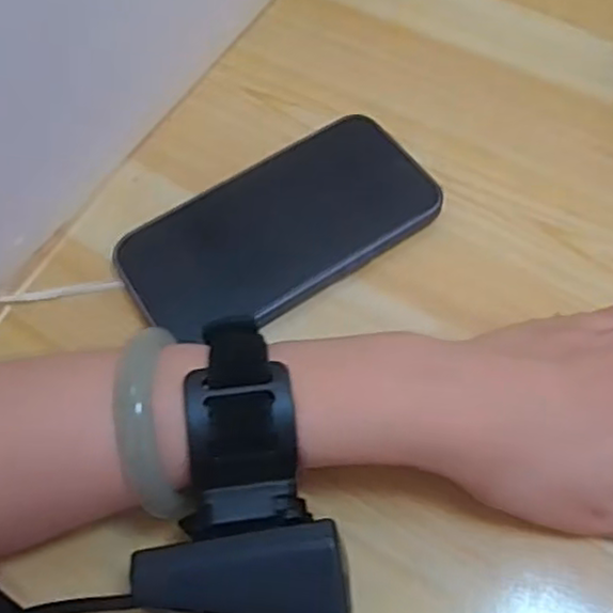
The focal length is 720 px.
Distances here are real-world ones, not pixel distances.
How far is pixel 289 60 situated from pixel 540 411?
0.790ft

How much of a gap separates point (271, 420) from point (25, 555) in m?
0.117

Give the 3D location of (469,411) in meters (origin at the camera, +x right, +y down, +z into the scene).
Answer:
(0.055, 0.035, 0.253)

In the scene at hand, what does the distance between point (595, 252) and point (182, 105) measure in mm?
222

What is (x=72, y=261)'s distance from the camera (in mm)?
334

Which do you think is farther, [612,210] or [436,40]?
[436,40]

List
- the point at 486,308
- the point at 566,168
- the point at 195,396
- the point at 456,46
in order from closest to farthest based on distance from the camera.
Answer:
the point at 195,396, the point at 486,308, the point at 566,168, the point at 456,46

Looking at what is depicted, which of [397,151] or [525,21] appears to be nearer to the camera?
[397,151]

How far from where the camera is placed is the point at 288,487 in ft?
0.825

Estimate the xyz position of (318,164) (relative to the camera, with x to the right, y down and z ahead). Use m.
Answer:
(0.006, -0.071, 0.350)

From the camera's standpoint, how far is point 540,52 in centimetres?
40.1

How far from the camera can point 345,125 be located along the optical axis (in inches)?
14.13

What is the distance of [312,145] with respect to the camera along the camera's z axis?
1.166 feet

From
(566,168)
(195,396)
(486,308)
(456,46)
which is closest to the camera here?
(195,396)

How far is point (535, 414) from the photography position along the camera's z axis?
258mm

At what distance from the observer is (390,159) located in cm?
34.6

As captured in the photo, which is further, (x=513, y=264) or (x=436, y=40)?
(x=436, y=40)

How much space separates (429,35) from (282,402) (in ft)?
0.889

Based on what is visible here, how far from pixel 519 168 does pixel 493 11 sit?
0.121 meters

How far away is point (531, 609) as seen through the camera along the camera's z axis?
26.8 cm

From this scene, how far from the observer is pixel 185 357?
248mm

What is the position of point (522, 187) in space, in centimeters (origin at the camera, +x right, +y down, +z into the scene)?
(10.6, -6.1, 35.6)

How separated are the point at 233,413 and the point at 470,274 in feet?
0.486
